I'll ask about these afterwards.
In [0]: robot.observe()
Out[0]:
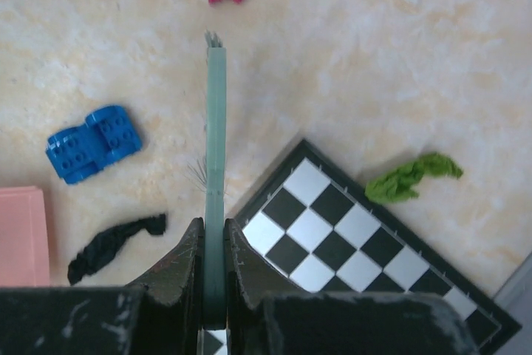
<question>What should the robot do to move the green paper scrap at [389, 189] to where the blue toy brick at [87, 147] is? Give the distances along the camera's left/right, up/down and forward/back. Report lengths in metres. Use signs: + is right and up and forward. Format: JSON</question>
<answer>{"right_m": -0.308, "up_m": 0.042, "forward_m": 0.000}</answer>
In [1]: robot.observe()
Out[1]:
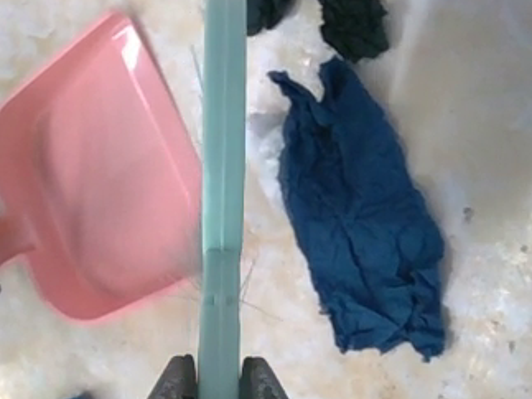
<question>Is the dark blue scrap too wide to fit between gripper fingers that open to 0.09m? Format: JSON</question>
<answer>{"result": false}</answer>
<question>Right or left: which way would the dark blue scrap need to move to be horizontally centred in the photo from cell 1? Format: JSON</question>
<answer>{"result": "left"}</answer>
